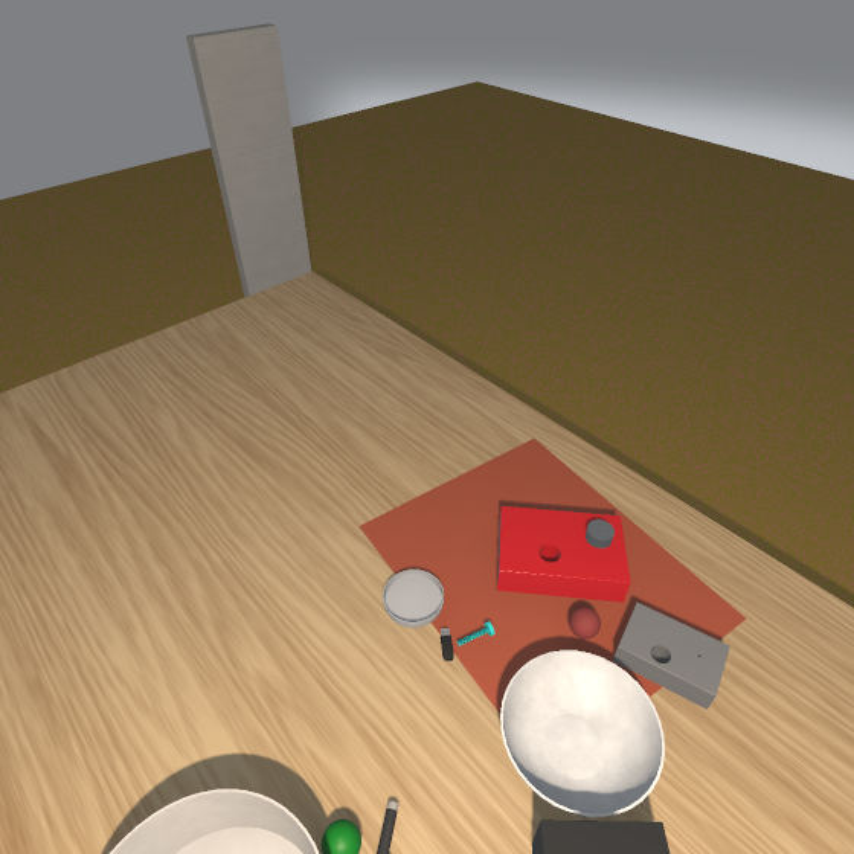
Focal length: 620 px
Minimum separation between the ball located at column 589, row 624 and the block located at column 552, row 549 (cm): 3.1
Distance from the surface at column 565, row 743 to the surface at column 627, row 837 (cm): 14.6
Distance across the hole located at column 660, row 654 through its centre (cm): 2.6
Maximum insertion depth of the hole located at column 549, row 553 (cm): 3.5
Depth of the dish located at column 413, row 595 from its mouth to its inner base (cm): 1.3
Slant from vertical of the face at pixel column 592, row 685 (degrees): 40
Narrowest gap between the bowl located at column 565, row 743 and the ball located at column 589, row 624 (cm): 5.4
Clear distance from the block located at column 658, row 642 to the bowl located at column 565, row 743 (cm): 4.4
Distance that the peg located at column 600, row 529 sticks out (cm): 1.9
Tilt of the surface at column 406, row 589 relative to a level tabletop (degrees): 0
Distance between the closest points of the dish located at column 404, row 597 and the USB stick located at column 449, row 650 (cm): 1.7
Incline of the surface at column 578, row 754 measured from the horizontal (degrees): 0
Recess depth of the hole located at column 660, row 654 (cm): 2.6
